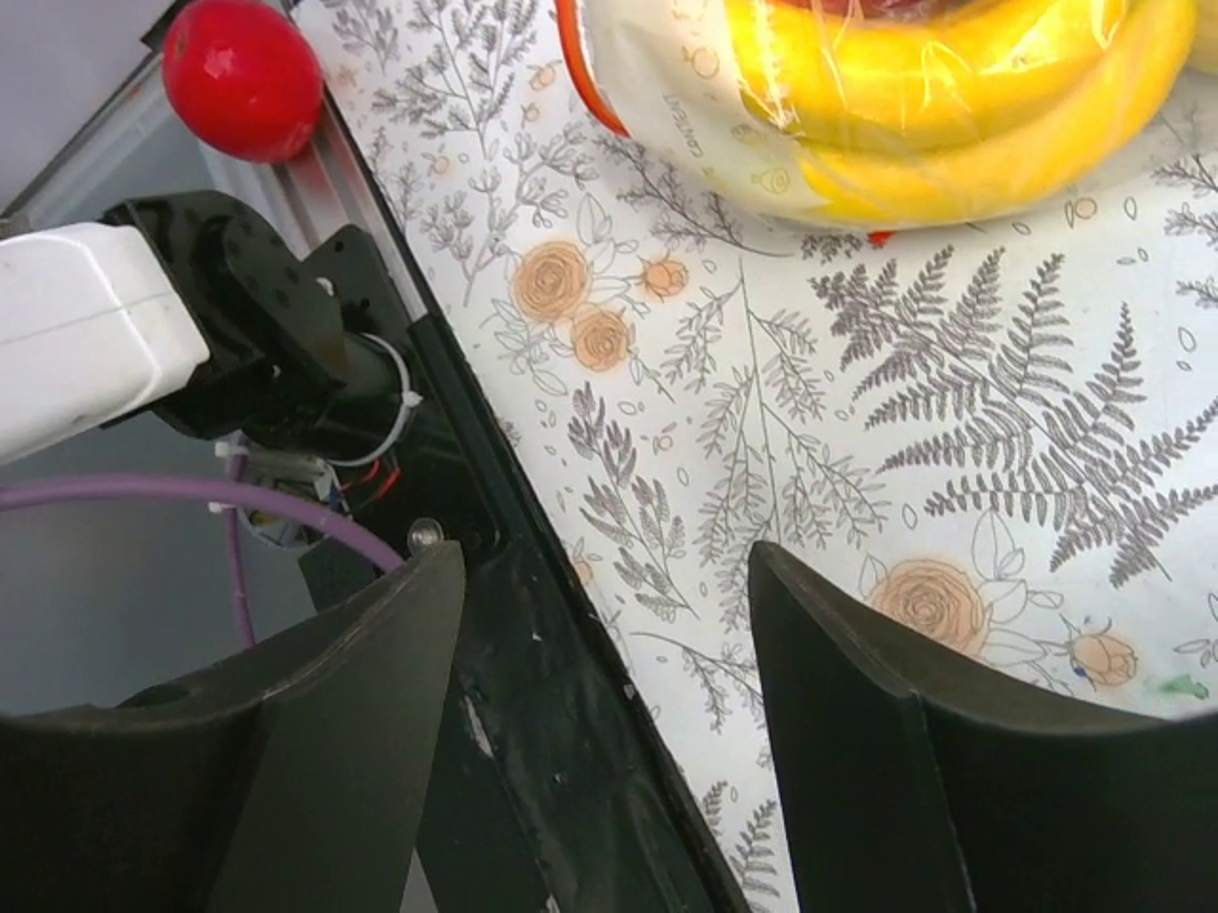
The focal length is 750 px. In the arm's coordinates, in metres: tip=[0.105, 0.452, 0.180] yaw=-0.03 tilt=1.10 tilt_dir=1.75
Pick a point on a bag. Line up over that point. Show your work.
Bag: pixel (826, 113)
Going straight down, the gripper lands at: (761, 584)
Error right in the image ≈ 0.043 m
Error up in the image ≈ 0.138 m
Image right, in the arm's axes = (cos(yaw), sin(yaw)) = (cos(-0.03), sin(-0.03)) = (1.000, -0.030)
Image up, in the arm's axes = (-sin(yaw), cos(yaw)) = (0.030, 1.000)
Move = error right × image right + error up × image up = 0.043 × (1.000, -0.030) + 0.138 × (0.030, 1.000) = (0.047, 0.137) m
Target = tip + move = (0.105, 0.452) + (0.047, 0.137) = (0.152, 0.589) m
Distance to move = √(0.047² + 0.137²) = 0.145 m
Lined up before moving (within 0.02 m)? 0.145 ≥ 0.02, so no
